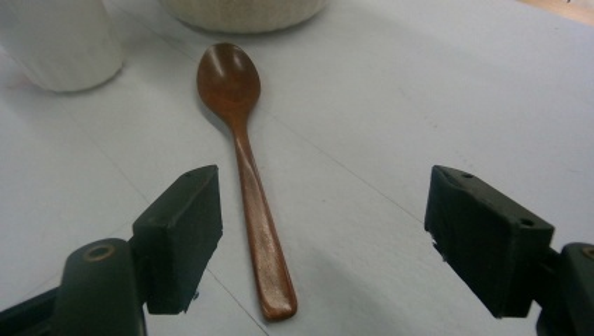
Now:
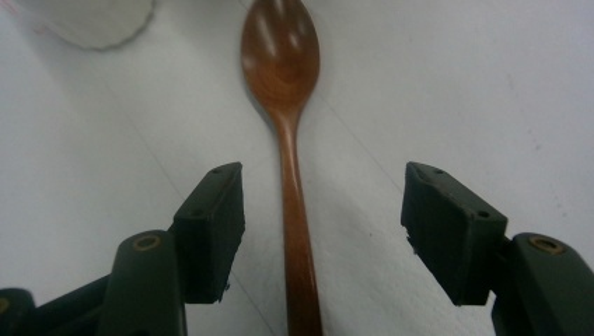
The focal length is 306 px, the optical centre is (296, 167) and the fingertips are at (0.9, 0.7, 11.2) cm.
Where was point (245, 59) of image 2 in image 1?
[201, 87]
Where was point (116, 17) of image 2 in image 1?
[92, 62]
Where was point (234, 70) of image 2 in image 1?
[192, 100]
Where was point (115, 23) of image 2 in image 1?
[90, 67]
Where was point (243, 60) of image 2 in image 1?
[198, 91]
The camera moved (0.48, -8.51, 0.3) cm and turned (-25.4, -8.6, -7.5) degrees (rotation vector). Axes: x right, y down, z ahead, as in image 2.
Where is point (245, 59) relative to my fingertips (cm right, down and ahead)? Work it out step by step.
In image 1: (201, 87)
Lens distortion: small
Without the rotation = (201, 87) rotated by (25.4, 8.6, 7.5) degrees = (256, -96)
Disparity in y = -96 − 59 = -155 px
Pixels from centre = -96 − 167 = -263 px
Depth = (focal length × move down − pixels from centre × move ahead) / disparity = (306 × (-8.51) − (-263) × 0.3) / (-155) = (-2604.06 − (-78.9)) / (-155) = -2525.16 / (-155) = 16.3 cm
Right of the camera = (x − centre x) × depth / focal length = (245 − 296) × 16.3 / 306 = -2.7 cm
Down from the camera = (y − centre y) × depth / focal length = (59 − 167) × 16.3 / 306 = -5.8 cm
Offset = (right, down, depth) − fingertips = (-2.7, -5.8, 16.3) − (0.9, 0.7, 11.2) = (-3.6, -6.5, 5.1) cm
Would closing now pinch that exact spot? no
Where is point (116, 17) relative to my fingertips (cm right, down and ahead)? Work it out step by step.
In image 1: (92, 62)
Lens distortion: small
Without the rotation = (92, 62) rotated by (25.4, 8.6, 7.5) degrees = (129, -142)
Disparity in y = -142 − 17 = -159 px
Pixels from centre = -142 − 167 = -309 px
Depth = (focal length × move down − pixels from centre × move ahead) / disparity = (306 × (-8.51) − (-309) × 0.3) / (-159) = (-2604.06 − (-92.7)) / (-159) = -2511.36 / (-159) = 15.8 cm
Right of the camera ≈ -9.4 cm
Down from the camera ≈ -7.9 cm
Offset = (right, down, depth) − fingertips = (-9.4, -7.9, 15.8) − (0.9, 0.7, 11.2) = (-10.3, -8.6, 4.6) cm
Would closing now pinch that exact spot? no
